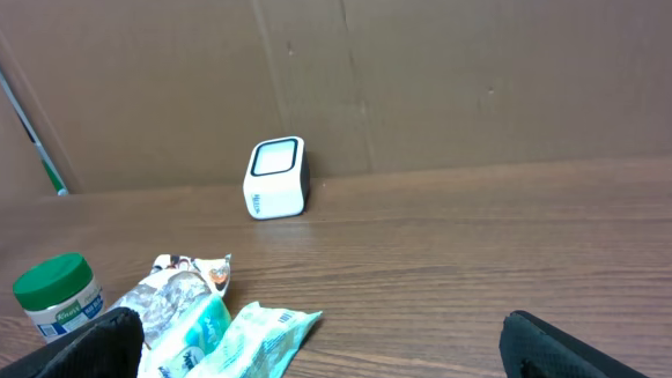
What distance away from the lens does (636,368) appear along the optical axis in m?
0.26

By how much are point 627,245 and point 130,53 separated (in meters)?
0.81

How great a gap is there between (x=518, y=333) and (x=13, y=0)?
1.02 meters

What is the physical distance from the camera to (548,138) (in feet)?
1.79

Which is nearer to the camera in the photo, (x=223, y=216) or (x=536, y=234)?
(x=536, y=234)

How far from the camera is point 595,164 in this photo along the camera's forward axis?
52.2 centimetres

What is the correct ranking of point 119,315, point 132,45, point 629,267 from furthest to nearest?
point 132,45 > point 629,267 > point 119,315

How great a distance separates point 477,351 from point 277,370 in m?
0.16

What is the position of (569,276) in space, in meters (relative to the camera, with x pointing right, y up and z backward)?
(0.213, -0.080, -0.346)

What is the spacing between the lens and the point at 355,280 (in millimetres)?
402

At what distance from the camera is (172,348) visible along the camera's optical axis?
0.29m

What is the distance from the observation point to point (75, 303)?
369mm

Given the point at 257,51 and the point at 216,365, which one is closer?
the point at 216,365

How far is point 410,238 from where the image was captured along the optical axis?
451 mm

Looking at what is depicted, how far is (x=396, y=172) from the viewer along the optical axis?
0.64 metres

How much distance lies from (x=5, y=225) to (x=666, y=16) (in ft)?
3.96

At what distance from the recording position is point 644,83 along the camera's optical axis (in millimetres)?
484

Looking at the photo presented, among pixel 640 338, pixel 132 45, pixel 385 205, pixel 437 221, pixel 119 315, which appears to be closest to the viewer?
pixel 119 315

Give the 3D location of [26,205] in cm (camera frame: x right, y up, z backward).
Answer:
(-77.8, -4.1, -90.8)

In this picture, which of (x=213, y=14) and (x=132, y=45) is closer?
(x=213, y=14)

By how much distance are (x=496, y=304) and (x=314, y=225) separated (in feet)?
0.86

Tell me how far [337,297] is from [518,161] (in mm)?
368

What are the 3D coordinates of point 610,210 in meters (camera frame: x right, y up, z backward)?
(0.304, -0.024, -0.422)
